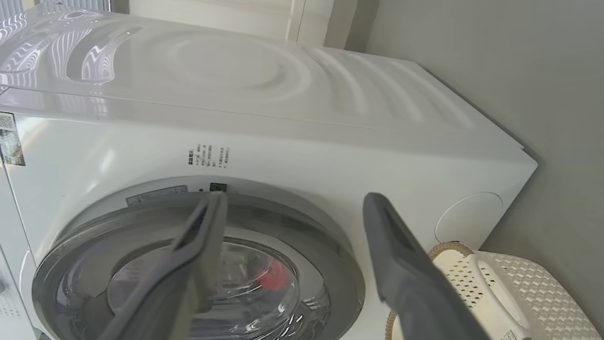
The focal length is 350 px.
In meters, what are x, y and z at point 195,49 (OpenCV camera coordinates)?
(-0.206, -0.230, 0.656)

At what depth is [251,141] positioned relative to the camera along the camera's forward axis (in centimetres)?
42.5

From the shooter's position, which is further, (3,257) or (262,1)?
(262,1)

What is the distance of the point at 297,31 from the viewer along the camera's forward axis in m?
1.365

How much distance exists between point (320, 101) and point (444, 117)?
9.16 inches

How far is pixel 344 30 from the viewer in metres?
1.267

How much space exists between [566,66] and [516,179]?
0.184m

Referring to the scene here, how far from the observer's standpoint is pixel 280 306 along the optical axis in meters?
0.659

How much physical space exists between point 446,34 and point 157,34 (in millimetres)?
641

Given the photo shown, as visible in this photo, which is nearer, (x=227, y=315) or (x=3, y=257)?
(x=3, y=257)

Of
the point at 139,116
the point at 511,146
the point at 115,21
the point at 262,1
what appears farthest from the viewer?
the point at 262,1

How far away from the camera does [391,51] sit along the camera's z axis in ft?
3.516

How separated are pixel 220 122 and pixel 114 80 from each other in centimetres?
17.1

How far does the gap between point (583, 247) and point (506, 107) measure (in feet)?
0.877

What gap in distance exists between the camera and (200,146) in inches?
16.42

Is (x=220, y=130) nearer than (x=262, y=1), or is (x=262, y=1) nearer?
(x=220, y=130)

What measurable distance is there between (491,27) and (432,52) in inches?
7.21

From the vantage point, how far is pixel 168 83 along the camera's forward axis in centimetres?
49.7

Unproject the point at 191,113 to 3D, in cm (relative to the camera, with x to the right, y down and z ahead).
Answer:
(-14.1, -7.1, 43.3)

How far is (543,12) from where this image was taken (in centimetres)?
57.9

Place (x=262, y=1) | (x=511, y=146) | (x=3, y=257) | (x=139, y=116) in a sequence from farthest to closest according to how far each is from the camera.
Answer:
(x=262, y=1)
(x=511, y=146)
(x=3, y=257)
(x=139, y=116)

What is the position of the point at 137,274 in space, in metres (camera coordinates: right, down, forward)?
(-0.249, 0.158, 0.505)

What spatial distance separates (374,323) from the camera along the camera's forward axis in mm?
695
